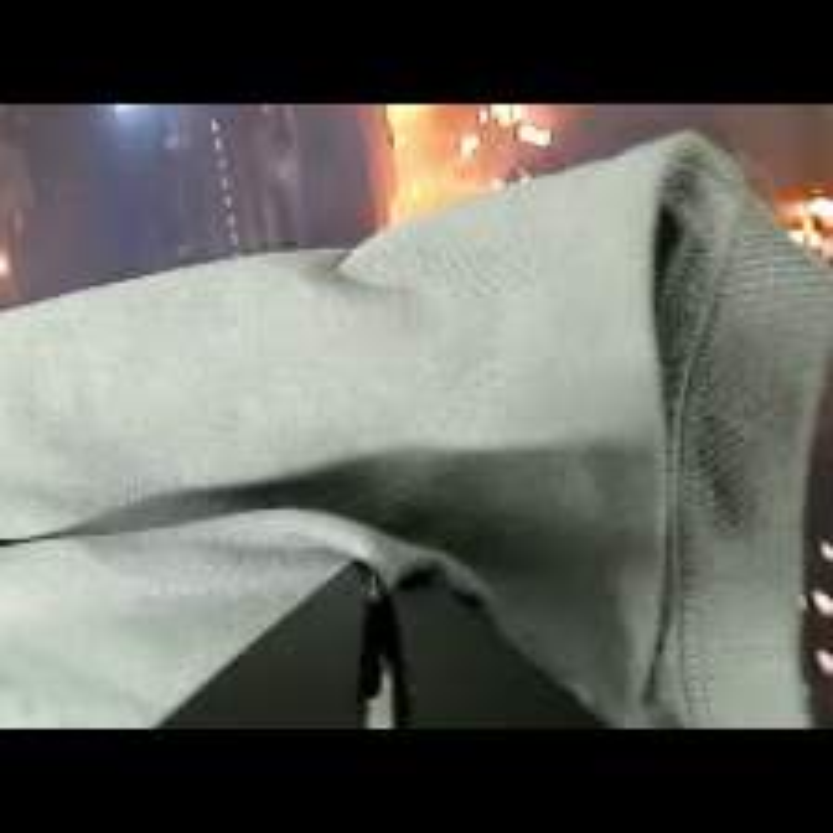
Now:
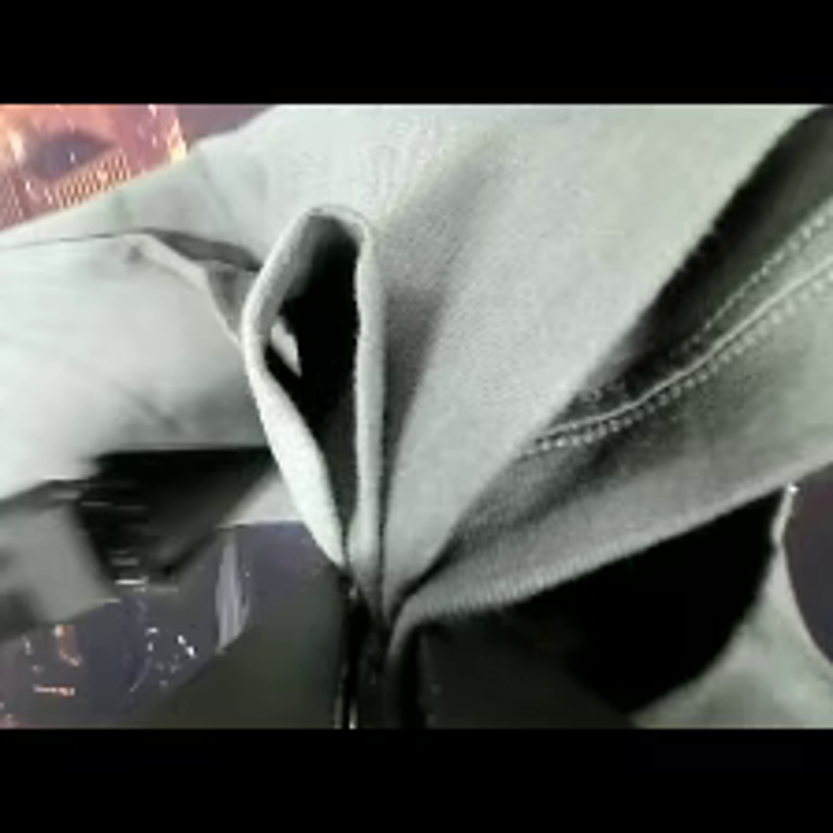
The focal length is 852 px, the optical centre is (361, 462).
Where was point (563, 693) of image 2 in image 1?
on the gripper
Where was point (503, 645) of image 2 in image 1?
on the gripper
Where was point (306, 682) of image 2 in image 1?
on the gripper
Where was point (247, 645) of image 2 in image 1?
on the gripper
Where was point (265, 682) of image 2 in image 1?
on the gripper
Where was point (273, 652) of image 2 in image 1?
on the gripper
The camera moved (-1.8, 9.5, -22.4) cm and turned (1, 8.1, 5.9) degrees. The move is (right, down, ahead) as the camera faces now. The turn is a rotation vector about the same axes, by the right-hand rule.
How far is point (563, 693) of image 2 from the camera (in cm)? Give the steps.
Same point in image 1: it moves with the camera, so can't triangulate
Estimated depth ~ 10.8 cm
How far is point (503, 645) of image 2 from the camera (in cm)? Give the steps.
Same point in image 1: it moves with the camera, so can't triangulate
Estimated depth ~ 12.1 cm
